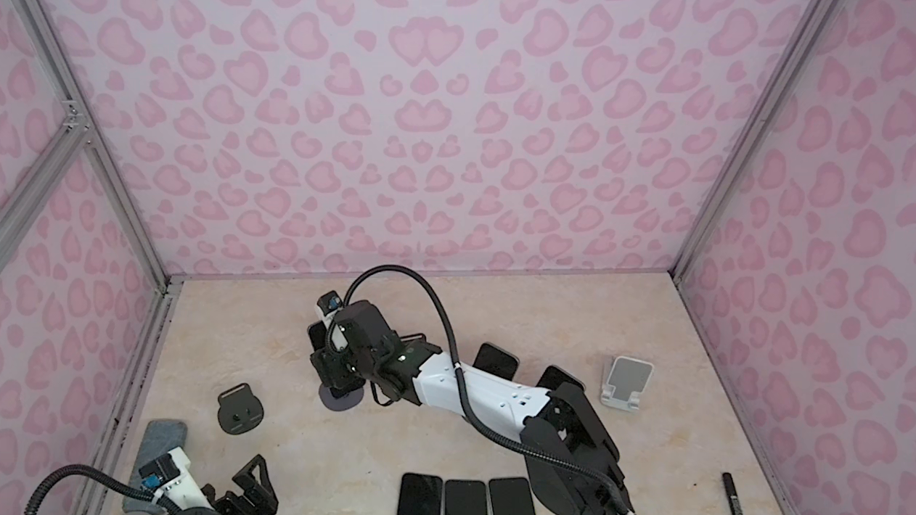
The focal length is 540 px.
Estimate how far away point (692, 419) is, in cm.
100.4
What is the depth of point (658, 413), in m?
1.012
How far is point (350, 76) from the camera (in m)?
0.930
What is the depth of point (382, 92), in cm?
94.9
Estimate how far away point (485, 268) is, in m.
1.261
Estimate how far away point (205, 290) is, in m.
1.207
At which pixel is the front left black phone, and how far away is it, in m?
(466, 500), 0.890 m
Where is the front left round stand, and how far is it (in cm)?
(239, 412), 96.1 cm
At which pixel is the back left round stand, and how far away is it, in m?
(348, 400), 1.007 m
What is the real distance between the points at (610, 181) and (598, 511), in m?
0.729
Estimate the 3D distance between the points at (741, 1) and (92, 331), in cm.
122.5
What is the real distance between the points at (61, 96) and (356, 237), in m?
0.581
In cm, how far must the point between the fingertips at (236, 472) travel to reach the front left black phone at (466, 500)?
37.6
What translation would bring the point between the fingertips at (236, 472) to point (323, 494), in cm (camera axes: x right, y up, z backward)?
9.7, -8.4, -17.0
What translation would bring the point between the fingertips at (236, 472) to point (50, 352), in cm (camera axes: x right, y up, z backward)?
-35.0, 15.4, -15.4
